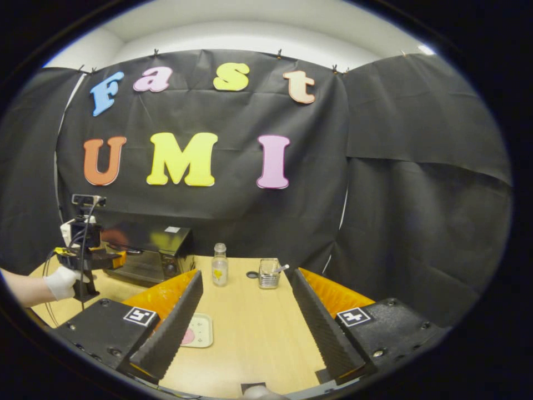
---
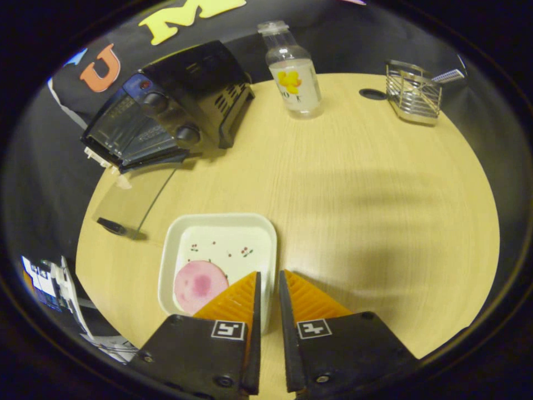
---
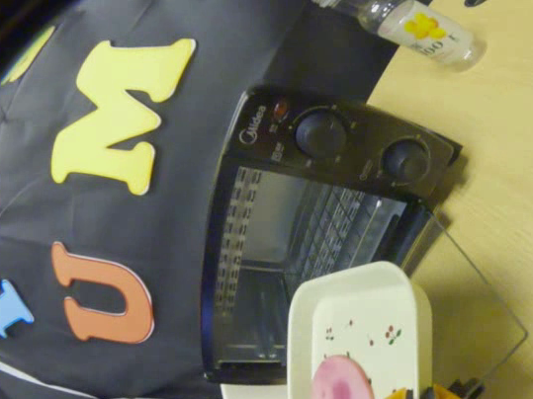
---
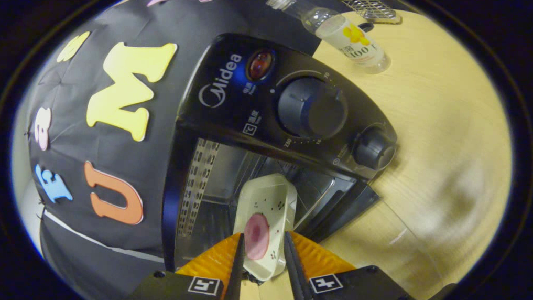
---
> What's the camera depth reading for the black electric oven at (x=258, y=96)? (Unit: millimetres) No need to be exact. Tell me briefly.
About 77 millimeters from the camera.
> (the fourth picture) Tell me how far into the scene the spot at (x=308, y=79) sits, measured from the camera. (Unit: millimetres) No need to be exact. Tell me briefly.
It's about 77 millimeters away.
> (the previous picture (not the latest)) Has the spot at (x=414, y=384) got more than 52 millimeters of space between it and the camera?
yes
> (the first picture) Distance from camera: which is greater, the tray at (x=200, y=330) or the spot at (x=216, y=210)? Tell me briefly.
Probably the spot at (x=216, y=210).
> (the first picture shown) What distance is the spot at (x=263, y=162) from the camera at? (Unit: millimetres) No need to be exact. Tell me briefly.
854 millimeters, roughly.
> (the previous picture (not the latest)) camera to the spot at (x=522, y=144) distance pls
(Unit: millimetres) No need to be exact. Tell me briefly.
Its depth is about 183 millimeters.
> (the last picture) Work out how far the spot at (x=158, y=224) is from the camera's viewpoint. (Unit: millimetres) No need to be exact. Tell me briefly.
568 millimeters from the camera.
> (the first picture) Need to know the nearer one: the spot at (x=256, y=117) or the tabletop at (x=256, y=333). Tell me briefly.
It looks like the tabletop at (x=256, y=333) is nearer.
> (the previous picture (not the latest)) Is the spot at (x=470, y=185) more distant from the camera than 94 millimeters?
yes
